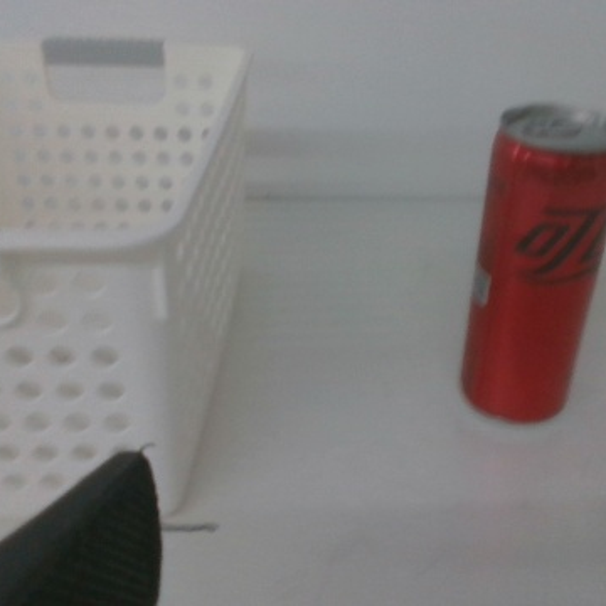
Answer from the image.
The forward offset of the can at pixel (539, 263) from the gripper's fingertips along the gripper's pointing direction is 21.6cm.
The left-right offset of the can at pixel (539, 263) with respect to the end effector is 7.2cm right.
